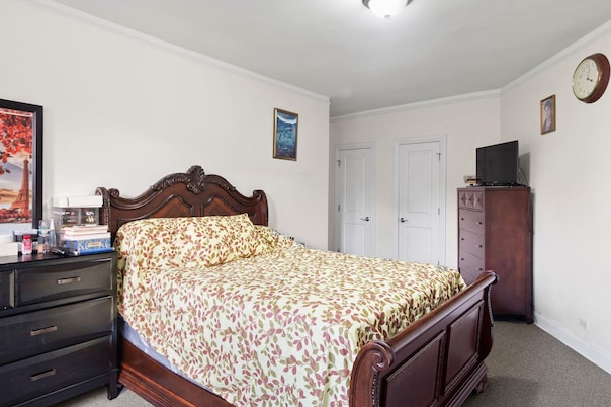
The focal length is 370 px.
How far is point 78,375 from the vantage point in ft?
7.20

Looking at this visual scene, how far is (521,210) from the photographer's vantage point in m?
3.72

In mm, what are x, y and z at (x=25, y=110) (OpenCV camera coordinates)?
(-1801, -596, 2376)

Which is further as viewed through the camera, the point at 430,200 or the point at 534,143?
the point at 430,200

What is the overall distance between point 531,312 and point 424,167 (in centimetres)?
226

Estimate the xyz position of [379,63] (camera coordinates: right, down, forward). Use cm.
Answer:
(73, -137, 356)

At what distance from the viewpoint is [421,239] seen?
17.1 feet

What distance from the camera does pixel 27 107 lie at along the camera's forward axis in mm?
2378

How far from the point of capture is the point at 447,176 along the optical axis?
495cm

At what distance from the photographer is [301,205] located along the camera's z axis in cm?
449

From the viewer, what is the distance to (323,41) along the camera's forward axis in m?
3.05

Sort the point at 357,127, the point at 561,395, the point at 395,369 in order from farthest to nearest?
the point at 357,127, the point at 561,395, the point at 395,369

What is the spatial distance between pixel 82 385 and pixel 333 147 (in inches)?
190

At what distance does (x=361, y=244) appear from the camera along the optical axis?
231 inches

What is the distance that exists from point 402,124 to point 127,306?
430cm

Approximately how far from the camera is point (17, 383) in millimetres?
1956

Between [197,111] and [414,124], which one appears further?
[414,124]

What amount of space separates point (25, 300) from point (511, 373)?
315 centimetres

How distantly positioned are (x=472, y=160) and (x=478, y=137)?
30cm

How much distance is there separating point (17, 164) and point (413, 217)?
450 centimetres

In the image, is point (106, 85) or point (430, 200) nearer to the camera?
point (106, 85)

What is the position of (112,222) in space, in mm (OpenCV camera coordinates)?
(-1431, 139, 2742)

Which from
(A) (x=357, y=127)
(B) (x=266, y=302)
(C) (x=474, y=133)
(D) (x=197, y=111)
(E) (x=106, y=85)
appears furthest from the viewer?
(A) (x=357, y=127)
